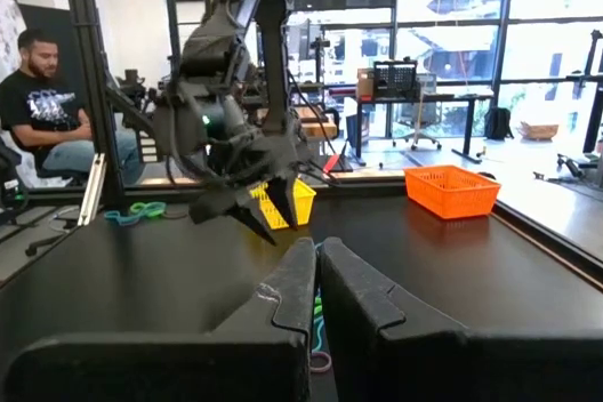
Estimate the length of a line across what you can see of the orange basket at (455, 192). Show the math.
True span ≈ 15.8 cm
Edge pixels: (407, 192), (497, 192)
Apparent span = 497 - 407 = 90 px
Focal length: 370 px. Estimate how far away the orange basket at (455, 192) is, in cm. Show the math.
Distance from the camera = focal length · true span / apparent span = 370 · 15.8 / 90 = 65.0 cm
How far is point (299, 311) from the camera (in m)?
0.065
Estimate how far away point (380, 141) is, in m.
3.844
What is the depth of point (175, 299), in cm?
41.8
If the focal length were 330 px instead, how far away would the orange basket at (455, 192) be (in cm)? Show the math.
Distance from the camera = focal length · true span / apparent span = 330 · 15.8 / 90 = 57.9 cm
